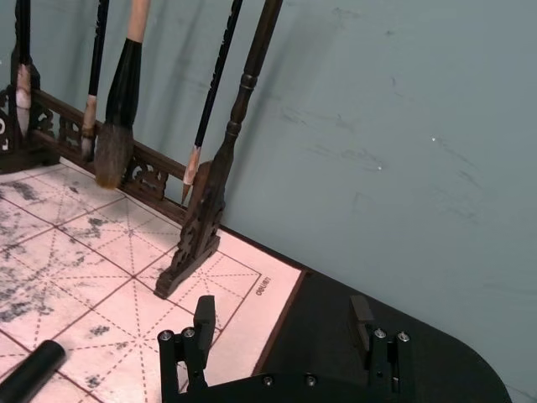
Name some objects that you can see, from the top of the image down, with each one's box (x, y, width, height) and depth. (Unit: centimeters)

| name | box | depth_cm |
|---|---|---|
| calligraphy brush | [94, 0, 56, 189] | 29.7 |
| calligraphy brush | [81, 0, 28, 162] | 31.5 |
| wooden brush stand | [0, 0, 283, 298] | 44.6 |
| calligraphy brush | [16, 0, 15, 138] | 32.4 |
| black cylindrical object | [88, 0, 21, 96] | 29.0 |
| black cylindrical object | [17, 0, 14, 65] | 30.0 |
| white calligraphy practice mat | [0, 161, 300, 242] | 30.4 |
| black cylindrical object | [0, 340, 65, 63] | 19.9 |

